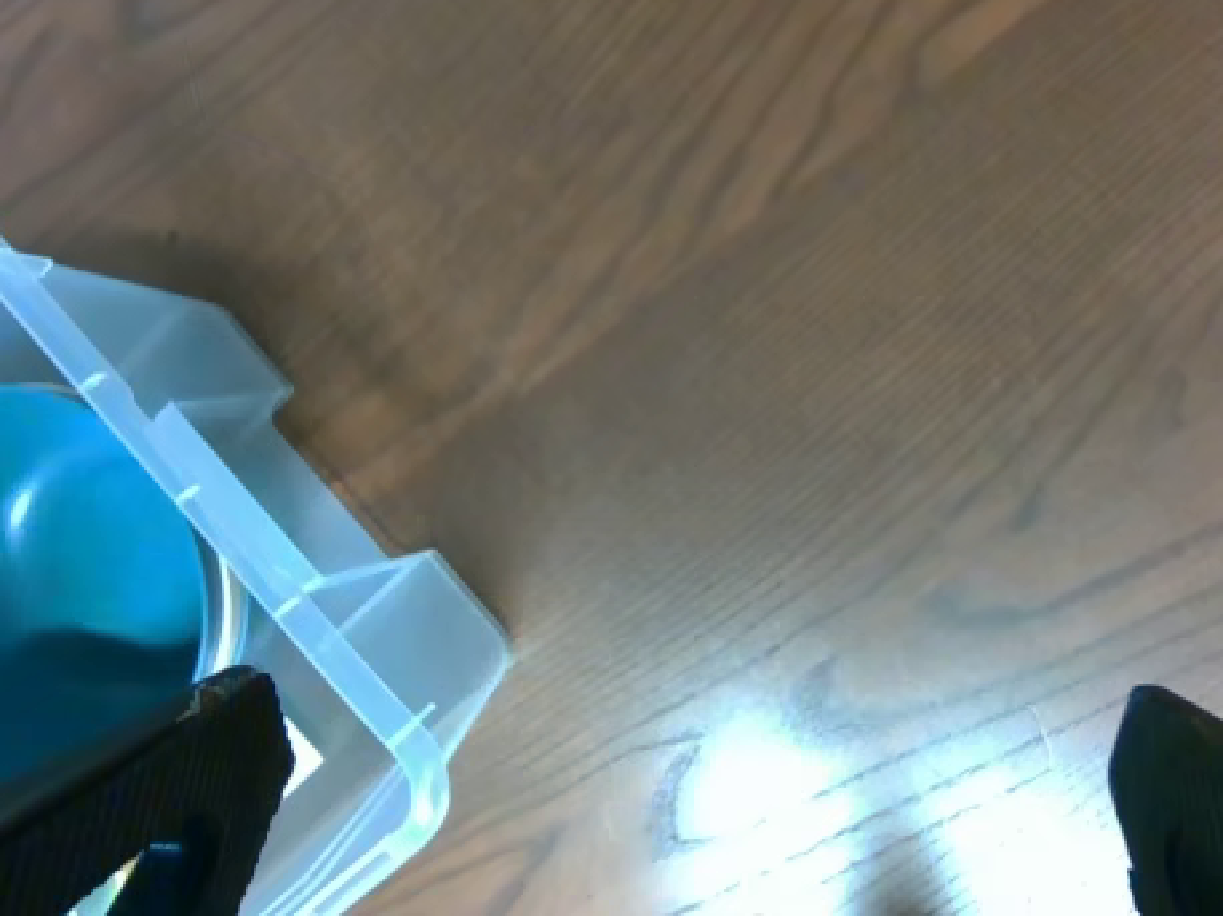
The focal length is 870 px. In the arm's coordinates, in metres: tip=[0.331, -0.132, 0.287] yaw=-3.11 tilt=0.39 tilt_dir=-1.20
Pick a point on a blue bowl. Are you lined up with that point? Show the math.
Blue bowl: pixel (20, 556)
Spot straight below the gripper: (780, 473)
Gap right in the picture ≈ -0.356 m
Gap up in the picture ≈ -0.044 m
Picture right, in the arm's axes = (cos(yaw), sin(yaw)) = (cos(-3.11), sin(-3.11)) = (-1.000, -0.032)
Picture up, in the arm's axes = (-sin(yaw), cos(yaw)) = (0.032, -1.000)
Move = gap right × picture right + gap up × picture up = -0.356 × (-1.000, -0.032) + (-0.044) × (0.032, -1.000) = (0.355, 0.055) m
New position = tip + move = (0.331, -0.132) + (0.355, 0.055) = (0.686, -0.077) m
Length of the move = √(0.355² + 0.055²) = 0.359 m
Lined up (within 0.02 m)? 0.359 ≥ 0.02, so no
